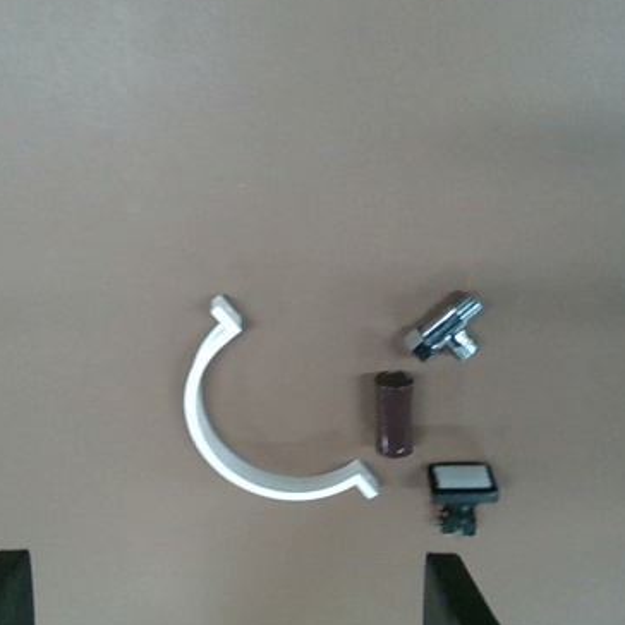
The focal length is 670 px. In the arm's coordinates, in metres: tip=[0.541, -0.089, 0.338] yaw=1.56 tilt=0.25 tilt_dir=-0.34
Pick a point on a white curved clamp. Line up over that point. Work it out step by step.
White curved clamp: pixel (354, 476)
Spot straight below the gripper: (292, 273)
Offset right in the image ≈ 0.048 m
Offset up in the image ≈ -0.159 m
Image right, in the arm's axes = (cos(yaw), sin(yaw)) = (cos(1.56), sin(1.56)) = (0.011, 1.000)
Image up, in the arm's axes = (-sin(yaw), cos(yaw)) = (-1.000, 0.011)
Move = offset right * image right + offset up * image up = 0.048 * (0.011, 1.000) + (-0.159) * (-1.000, 0.011) = (0.160, 0.046) m
New position = tip + move = (0.541, -0.089) + (0.160, 0.046) = (0.701, -0.043) m
Distance to move = sqrt(0.160^2 + 0.046^2) = 0.166 m
Lined up before moving (within 0.02 m)? 0.166 >= 0.02, so no
